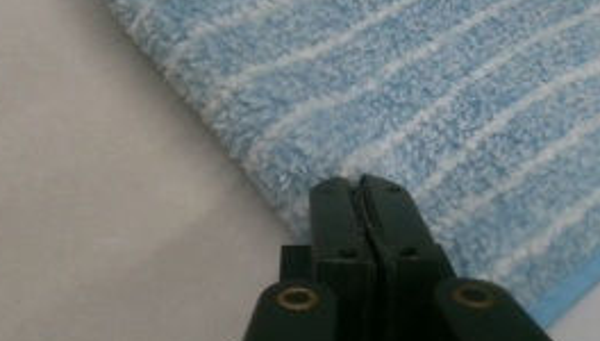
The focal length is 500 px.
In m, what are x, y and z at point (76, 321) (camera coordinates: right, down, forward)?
(-0.045, 0.031, 0.099)

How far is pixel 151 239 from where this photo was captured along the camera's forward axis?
0.357 ft

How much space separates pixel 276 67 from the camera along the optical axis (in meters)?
0.11

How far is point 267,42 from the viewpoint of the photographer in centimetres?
11.2

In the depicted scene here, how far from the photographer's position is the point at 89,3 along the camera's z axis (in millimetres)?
134

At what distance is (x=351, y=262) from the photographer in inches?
2.87

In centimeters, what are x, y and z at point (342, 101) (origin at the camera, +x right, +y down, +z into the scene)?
(0.9, -1.5, 11.1)

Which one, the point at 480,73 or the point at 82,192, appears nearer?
the point at 82,192

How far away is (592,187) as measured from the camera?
12.3 centimetres

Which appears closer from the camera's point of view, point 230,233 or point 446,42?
point 230,233

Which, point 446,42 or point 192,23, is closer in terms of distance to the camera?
point 192,23

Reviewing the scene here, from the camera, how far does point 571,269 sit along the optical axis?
0.11 m

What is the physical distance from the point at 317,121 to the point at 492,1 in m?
0.08

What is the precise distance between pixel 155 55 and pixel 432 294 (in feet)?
0.24

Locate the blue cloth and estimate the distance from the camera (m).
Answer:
(455, 78), 0.127 m

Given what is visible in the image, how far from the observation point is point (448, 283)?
0.232 feet

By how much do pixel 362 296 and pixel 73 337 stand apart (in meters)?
0.06
